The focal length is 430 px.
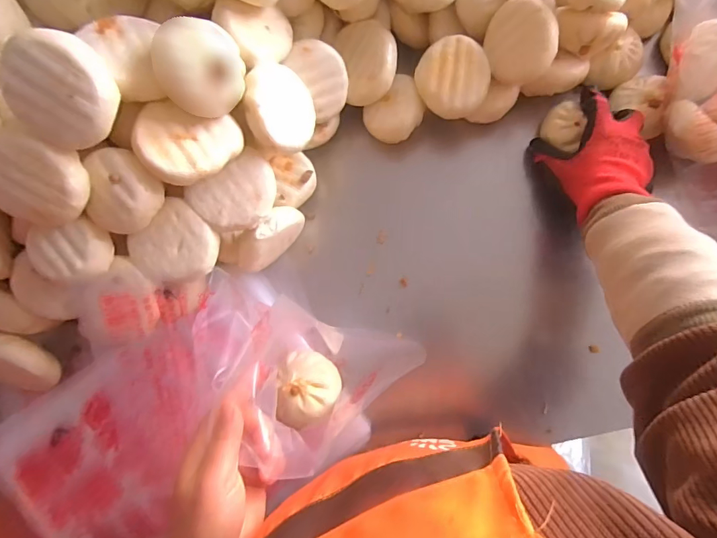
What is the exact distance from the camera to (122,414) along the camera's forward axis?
484mm

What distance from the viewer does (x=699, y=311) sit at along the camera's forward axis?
0.894 feet

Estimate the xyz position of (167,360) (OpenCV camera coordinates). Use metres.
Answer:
(-0.196, 0.096, 0.467)

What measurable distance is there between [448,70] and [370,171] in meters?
0.163

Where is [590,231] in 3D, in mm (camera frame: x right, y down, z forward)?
(211, -34, 378)

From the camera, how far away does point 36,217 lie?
400mm

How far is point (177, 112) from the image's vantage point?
1.272 ft

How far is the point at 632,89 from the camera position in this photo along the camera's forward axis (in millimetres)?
471

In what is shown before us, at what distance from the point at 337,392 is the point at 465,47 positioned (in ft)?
1.259

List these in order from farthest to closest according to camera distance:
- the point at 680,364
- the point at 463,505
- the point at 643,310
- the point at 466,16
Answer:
the point at 466,16, the point at 643,310, the point at 680,364, the point at 463,505

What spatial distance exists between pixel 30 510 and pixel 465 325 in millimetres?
553

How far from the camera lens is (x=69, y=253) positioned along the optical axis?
41.0cm

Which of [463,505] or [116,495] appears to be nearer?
[463,505]

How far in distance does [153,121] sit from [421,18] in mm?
306

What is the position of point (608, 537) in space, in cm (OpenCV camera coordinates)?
(11.2, 11.9, 18.2)

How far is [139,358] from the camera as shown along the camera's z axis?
0.459 meters

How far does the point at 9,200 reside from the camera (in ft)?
1.265

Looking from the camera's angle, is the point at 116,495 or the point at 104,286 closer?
the point at 104,286

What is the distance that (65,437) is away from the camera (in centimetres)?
51.0

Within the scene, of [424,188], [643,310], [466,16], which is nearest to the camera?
[643,310]

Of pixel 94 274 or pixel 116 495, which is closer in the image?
pixel 94 274

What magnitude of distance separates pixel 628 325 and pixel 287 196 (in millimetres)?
351

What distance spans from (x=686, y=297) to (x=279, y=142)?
35.8 centimetres
